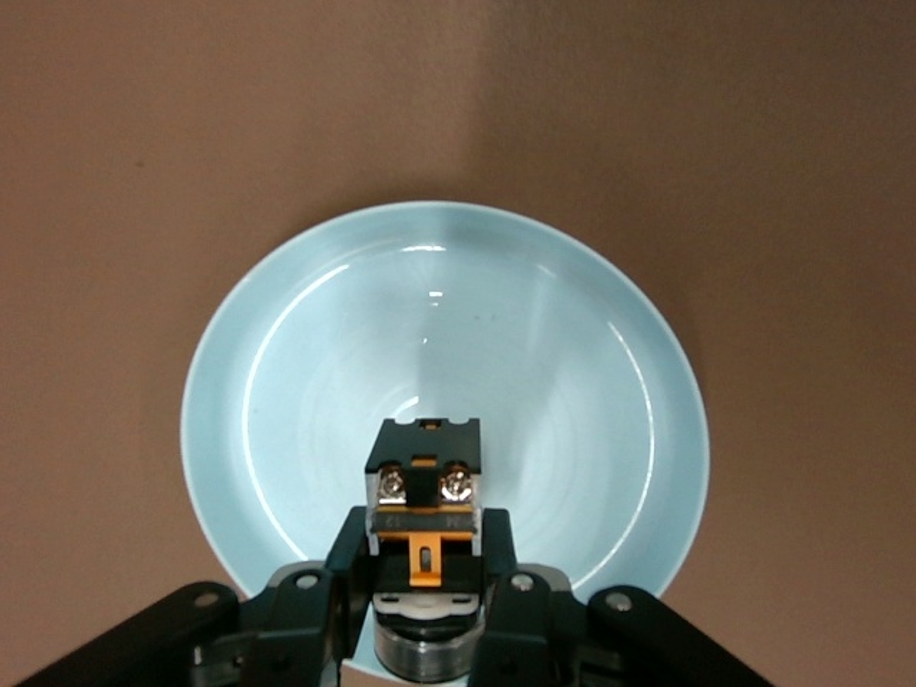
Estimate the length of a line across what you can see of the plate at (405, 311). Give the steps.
Physical size ≈ 17.9 cm
Edge pixels: (185, 395), (702, 404)
Size in pixels = √((702 − 185)² + (404 − 395)²) = 517 px
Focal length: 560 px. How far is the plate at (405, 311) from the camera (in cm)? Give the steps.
Distance = focal length × physical size / size in pixels = 560 × 17.9 / 517 = 19.4 cm
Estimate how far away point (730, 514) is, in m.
0.211
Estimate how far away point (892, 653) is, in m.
0.222
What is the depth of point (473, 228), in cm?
17.9
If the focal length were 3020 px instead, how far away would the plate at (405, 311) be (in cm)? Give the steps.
Distance = focal length × physical size / size in pixels = 3020 × 17.9 / 517 = 104.6 cm
